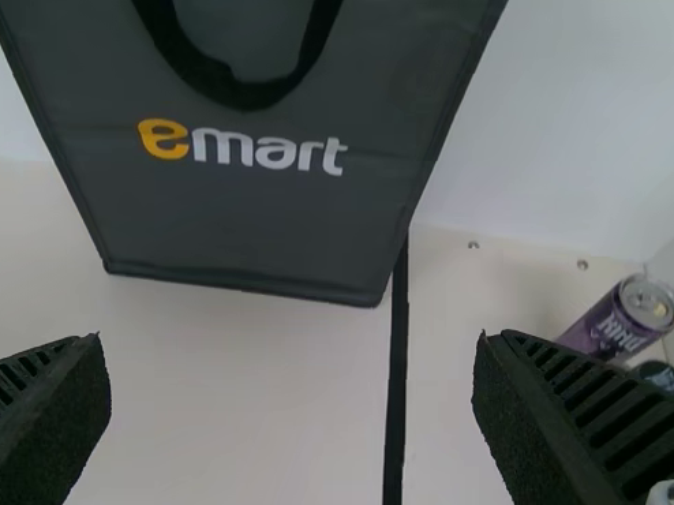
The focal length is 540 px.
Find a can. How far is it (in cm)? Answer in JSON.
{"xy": [622, 320], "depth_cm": 44.1}
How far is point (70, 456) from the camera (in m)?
0.10
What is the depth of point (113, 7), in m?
0.30
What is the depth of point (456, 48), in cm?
32.1
